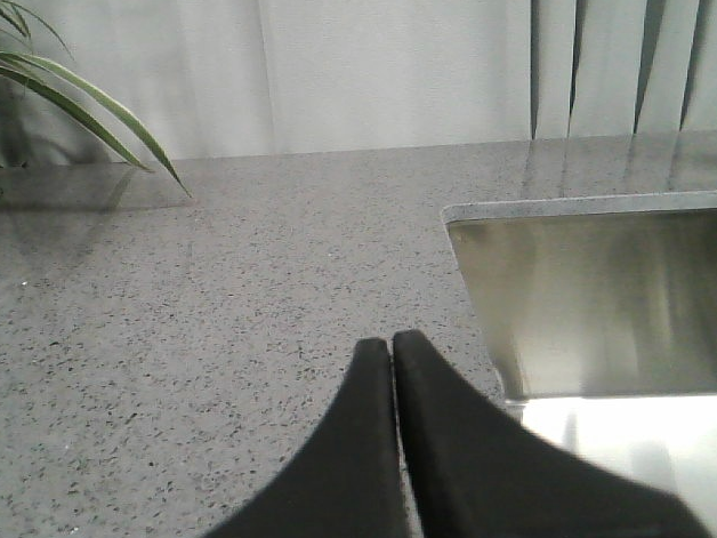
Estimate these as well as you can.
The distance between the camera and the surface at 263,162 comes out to 57.8 cm.
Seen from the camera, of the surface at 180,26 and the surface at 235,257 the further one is the surface at 180,26.
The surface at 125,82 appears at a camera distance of 57.8 cm.
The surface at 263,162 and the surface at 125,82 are 16.7 cm apart.
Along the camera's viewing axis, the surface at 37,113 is 58.4 cm out.
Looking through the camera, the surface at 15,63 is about 39.7 cm away.
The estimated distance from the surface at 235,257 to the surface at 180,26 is 29.4 cm.
